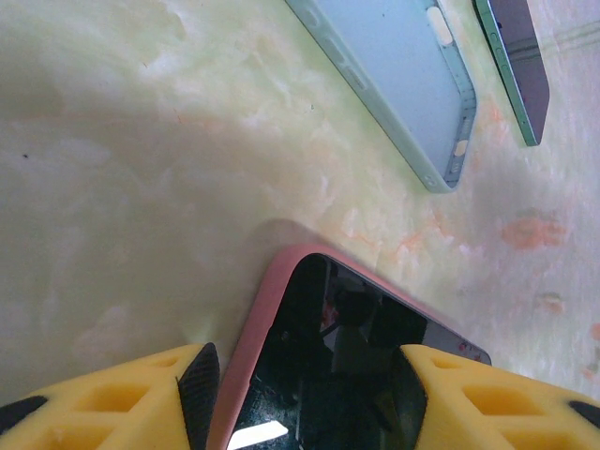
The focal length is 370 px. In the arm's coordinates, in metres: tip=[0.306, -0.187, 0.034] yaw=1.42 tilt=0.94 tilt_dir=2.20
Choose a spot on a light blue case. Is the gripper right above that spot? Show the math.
Light blue case: at (411, 79)
Where the gripper would land: (280, 334)
Error right in the image ≈ 0.084 m
Error up in the image ≈ 0.107 m
Image right, in the arm's axes = (cos(yaw), sin(yaw)) = (cos(1.42), sin(1.42)) = (0.150, 0.989)
Image up, in the arm's axes = (-sin(yaw), cos(yaw)) = (-0.989, 0.150)
Move = error right · image right + error up · image up = 0.084 · (0.150, 0.989) + 0.107 · (-0.989, 0.150) = (-0.093, 0.099) m
New position = tip + move = (0.306, -0.187) + (-0.093, 0.099) = (0.213, -0.088) m
Distance to move = √((-0.093)² + 0.099²) = 0.136 m
Lined up (within 0.02 m)? 0.136 ≥ 0.02, so no
